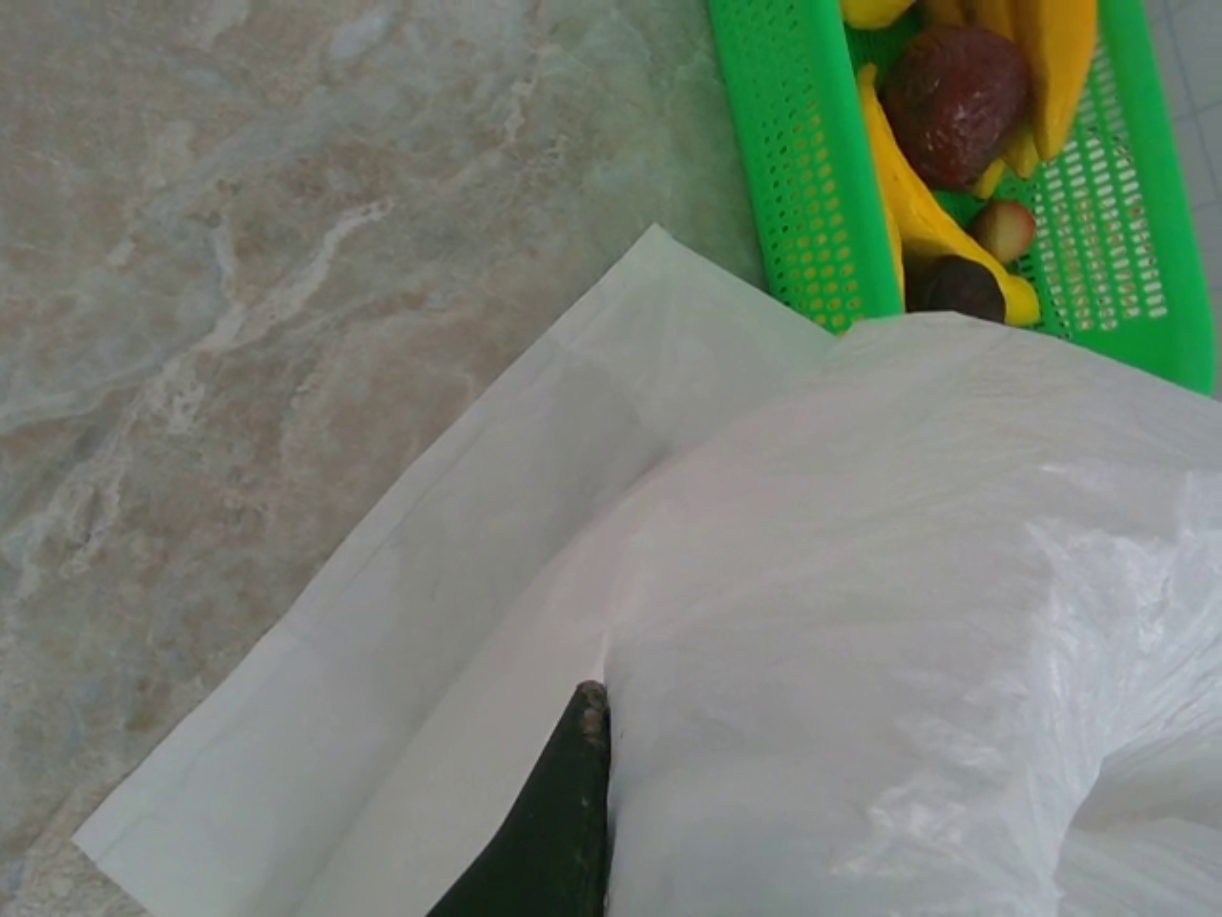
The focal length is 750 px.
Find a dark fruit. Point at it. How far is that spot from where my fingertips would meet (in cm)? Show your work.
Where the fingertips would meet: pixel (619, 720), depth ≈ 9.6 cm
Dark fruit: pixel (957, 94), depth ≈ 37.9 cm
Ahead = object depth - fingertip depth = 37.9 - 9.6 = 28.3 cm
Right of the fingertips ≈ 17.7 cm
Down from the fingertips ≈ -22.1 cm
Distance = √(ahead² + right² + down²) = √(28.3² + 17.7² + (-22.1)²) = 40.0 cm
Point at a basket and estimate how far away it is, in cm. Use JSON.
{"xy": [1114, 258], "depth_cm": 42.9}
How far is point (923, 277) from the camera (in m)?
0.380
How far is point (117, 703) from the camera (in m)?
0.231
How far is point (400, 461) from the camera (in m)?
0.284
